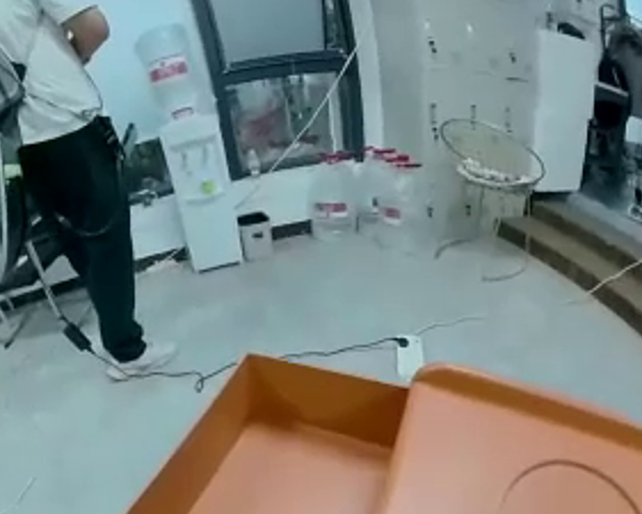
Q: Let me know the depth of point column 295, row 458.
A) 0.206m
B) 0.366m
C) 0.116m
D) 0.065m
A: A)
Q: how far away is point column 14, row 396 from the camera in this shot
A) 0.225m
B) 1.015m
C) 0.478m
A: B)
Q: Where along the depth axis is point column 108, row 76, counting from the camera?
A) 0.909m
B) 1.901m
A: B)
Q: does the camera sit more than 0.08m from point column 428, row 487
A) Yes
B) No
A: A)
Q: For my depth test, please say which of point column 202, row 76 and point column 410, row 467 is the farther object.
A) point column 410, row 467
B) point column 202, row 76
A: B)
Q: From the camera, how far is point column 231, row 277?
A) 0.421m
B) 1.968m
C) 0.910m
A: B)
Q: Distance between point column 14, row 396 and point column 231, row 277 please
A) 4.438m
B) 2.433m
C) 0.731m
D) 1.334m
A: D)
